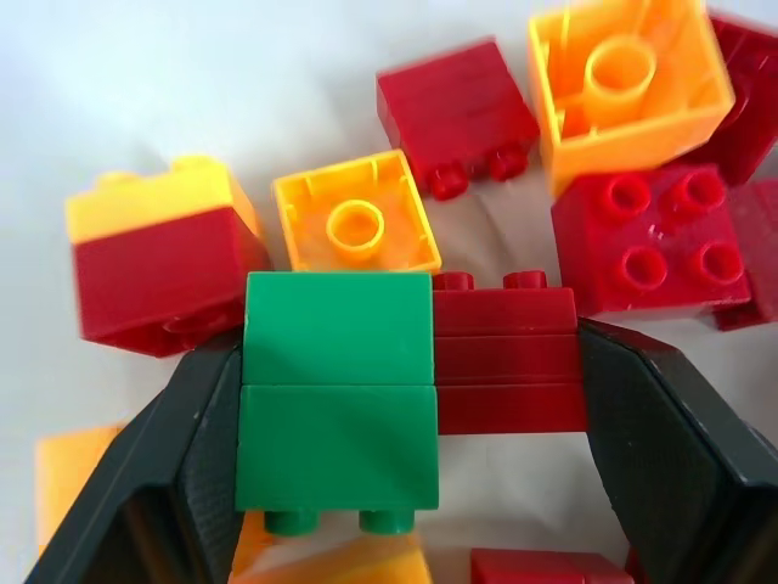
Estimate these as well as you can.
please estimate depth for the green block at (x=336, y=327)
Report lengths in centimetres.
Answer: approximately 8 cm
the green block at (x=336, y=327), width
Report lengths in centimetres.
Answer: approximately 2 cm
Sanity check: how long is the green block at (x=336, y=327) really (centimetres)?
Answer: approximately 3 cm
